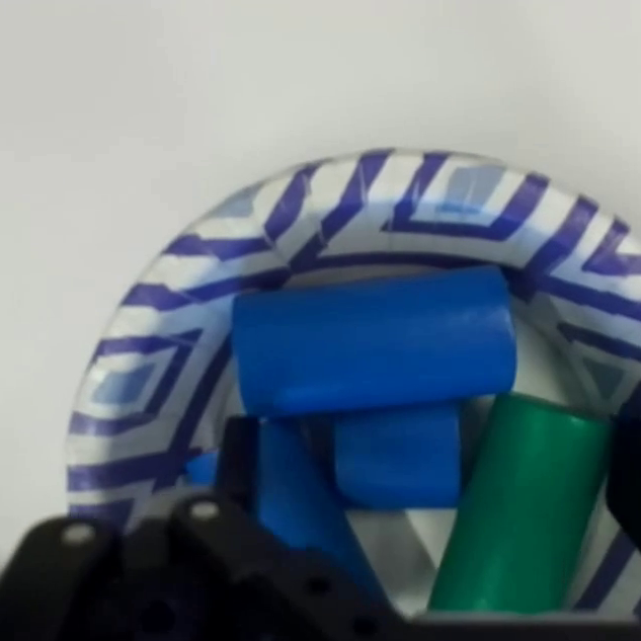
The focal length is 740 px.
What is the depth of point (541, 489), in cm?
15.9
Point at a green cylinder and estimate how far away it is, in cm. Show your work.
Location: (523, 507)
Edge pixels: (461, 497), (584, 535)
Span in the image = √((584 - 461)² + (535 - 497)²) = 129 px
Actual span ≈ 2.7 cm
Distance = focal length · actual span / span in the image = 740 · 2.7 / 129 = 15.5 cm
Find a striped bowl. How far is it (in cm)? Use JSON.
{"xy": [453, 204], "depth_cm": 14.6}
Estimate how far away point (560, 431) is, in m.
0.157
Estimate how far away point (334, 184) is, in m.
0.149
